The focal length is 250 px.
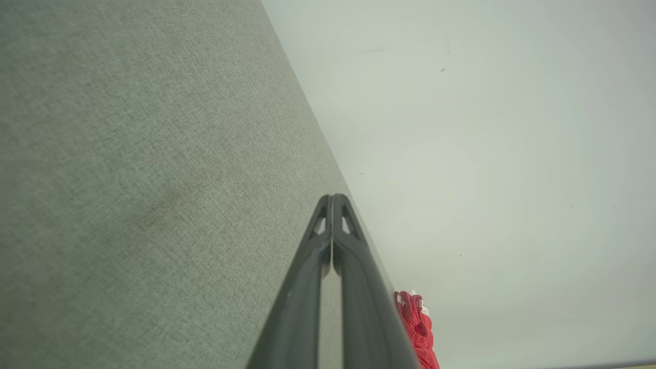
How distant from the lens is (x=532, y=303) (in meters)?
0.82

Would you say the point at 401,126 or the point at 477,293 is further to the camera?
the point at 477,293

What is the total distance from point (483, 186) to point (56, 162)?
78.7 centimetres

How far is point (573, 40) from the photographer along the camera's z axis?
466mm

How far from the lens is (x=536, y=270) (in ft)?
2.57

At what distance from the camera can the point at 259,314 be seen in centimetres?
20.8

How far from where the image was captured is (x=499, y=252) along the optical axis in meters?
0.79

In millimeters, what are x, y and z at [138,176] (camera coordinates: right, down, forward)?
(-114, -11, 146)

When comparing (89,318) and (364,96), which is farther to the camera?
(364,96)

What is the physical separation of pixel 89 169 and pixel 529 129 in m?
0.77

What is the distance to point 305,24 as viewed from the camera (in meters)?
0.51

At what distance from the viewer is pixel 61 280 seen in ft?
0.34

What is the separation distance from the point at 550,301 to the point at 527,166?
531 mm

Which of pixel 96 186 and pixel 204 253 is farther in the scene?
pixel 204 253

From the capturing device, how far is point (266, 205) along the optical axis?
0.25 metres

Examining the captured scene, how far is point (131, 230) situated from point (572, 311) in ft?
4.00

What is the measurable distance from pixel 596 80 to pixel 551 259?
0.54 m

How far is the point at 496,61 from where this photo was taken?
0.51m

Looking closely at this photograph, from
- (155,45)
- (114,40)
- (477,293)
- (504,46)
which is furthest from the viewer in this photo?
(477,293)

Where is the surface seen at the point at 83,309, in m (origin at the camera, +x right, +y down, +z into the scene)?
(-0.115, 0.055, 0.110)

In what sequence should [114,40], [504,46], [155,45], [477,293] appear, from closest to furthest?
1. [114,40]
2. [155,45]
3. [504,46]
4. [477,293]

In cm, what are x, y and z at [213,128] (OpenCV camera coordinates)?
(-9.8, -5.7, 21.2)

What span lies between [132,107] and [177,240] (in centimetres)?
8.9
